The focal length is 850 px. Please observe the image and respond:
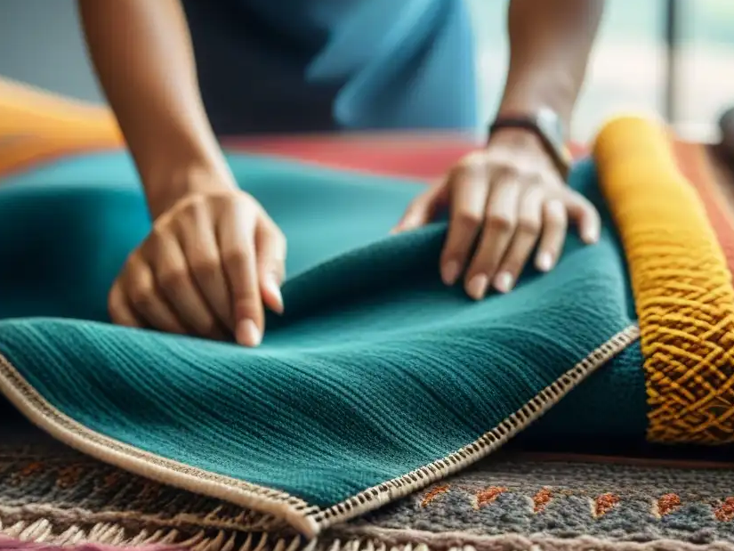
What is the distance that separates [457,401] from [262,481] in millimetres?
102

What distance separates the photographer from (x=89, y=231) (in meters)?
0.66

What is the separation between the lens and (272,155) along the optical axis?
0.99m

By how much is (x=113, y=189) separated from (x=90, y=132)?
570 mm

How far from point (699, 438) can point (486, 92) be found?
2282 millimetres

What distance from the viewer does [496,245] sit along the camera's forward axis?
0.52 meters

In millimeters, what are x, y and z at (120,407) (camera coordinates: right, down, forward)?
(-118, 63, 407)

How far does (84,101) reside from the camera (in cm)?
213

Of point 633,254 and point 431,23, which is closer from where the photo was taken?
point 633,254

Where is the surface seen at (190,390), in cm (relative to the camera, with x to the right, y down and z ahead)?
(-8, 5, 41)

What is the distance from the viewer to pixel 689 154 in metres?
0.79

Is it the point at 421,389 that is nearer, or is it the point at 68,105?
the point at 421,389

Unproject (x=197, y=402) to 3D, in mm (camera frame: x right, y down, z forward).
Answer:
(-80, 60, 403)

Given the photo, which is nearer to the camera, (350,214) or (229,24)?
(350,214)

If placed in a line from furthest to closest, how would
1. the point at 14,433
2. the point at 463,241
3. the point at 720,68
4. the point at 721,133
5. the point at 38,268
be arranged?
the point at 720,68, the point at 721,133, the point at 38,268, the point at 463,241, the point at 14,433

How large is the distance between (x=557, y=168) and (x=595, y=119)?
2.11 meters

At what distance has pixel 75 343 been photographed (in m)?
0.43

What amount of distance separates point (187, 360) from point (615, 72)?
7.67 feet

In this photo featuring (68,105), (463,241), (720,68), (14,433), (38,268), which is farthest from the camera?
(720,68)

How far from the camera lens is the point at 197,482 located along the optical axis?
1.17 feet

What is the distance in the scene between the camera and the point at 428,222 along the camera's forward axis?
607 millimetres

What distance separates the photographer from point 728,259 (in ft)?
1.54

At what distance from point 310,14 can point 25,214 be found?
0.50m
